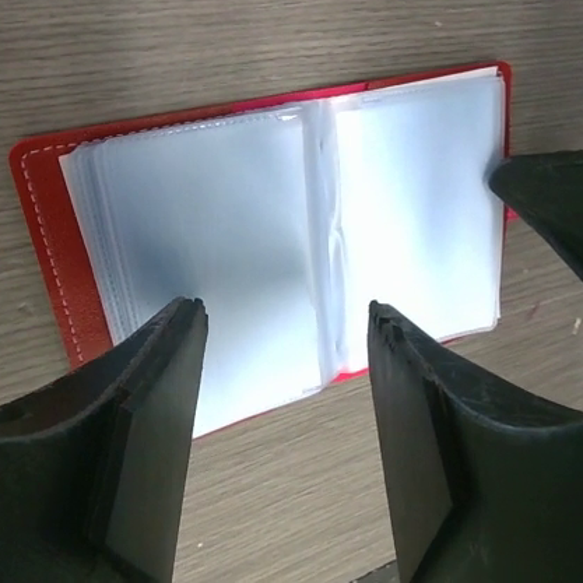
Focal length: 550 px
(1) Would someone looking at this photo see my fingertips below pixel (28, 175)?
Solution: Yes.
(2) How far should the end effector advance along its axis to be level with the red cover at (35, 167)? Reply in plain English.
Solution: To be level with the red cover at (35, 167), the gripper must still advance 0.9 inches.
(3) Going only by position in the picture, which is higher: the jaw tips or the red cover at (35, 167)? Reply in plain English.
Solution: In the picture, the red cover at (35, 167) appears higher than the jaw tips.
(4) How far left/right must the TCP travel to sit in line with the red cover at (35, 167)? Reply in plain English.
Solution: In the left-right direction, the red cover at (35, 167) is displaced from the claw by 2.4 inches to the left.
